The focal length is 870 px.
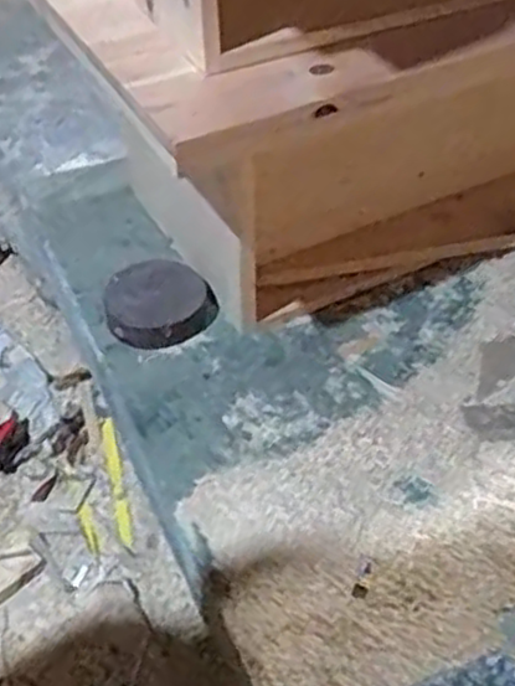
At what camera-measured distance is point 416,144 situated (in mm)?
1234

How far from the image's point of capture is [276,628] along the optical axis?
2.863 ft

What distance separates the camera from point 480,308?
1.175 metres

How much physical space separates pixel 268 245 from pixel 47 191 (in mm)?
487

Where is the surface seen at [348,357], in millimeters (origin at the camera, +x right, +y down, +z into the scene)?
(118, 19, 1139)

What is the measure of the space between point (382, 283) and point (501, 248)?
179 millimetres

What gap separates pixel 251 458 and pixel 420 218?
460 millimetres

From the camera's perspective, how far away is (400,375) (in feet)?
3.647

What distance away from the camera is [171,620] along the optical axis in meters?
1.214

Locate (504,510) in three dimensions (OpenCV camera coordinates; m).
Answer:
(0.266, 0.179, 0.947)

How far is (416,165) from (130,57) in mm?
482

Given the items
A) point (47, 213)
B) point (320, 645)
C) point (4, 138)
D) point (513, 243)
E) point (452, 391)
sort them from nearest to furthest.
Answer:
point (320, 645), point (452, 391), point (513, 243), point (47, 213), point (4, 138)

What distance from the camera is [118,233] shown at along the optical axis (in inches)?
53.84

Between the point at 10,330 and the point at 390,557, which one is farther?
the point at 10,330

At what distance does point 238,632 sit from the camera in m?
0.882

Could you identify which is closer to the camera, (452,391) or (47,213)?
(452,391)

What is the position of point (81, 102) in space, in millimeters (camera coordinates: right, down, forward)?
(-360, -491, 1747)

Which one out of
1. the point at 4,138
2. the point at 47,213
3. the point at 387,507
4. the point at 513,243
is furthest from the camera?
the point at 4,138

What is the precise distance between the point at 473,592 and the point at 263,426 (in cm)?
31.7

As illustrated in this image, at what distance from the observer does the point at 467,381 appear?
1077 millimetres

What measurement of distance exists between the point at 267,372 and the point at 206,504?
0.220 m

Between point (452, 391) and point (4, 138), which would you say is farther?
point (4, 138)

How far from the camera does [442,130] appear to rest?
48.46 inches
